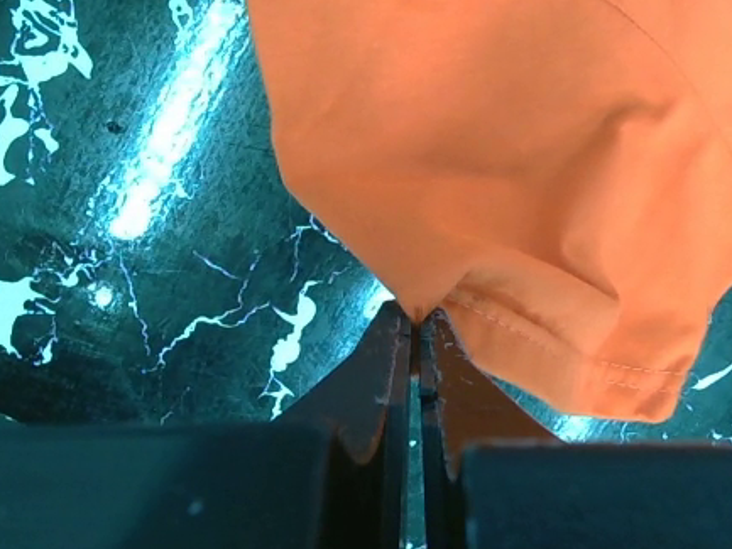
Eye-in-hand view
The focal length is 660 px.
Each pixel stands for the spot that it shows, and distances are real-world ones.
Going straight from the spot at pixel 218,154 to the spot at pixel 311,115 covers 1.3 in.
The real-world distance between the spot at pixel 504,0 and the spot at pixel 17,304 is approximately 7.1 in.
The spot at pixel 504,0 and the spot at pixel 342,409 differ in depth, and the closer of them is the spot at pixel 342,409.
By my estimate, the spot at pixel 146,21 is 7.7 in from the camera.
Along the camera's viewing axis, the spot at pixel 218,154 is 8.1 in out.
The distance between the lens and the spot at pixel 156,306 is 8.7 in.
Relative to the camera, the spot at pixel 17,304 sits at a depth of 8.7 in.
The photo places the spot at pixel 311,115 at a depth of 7.7 in.
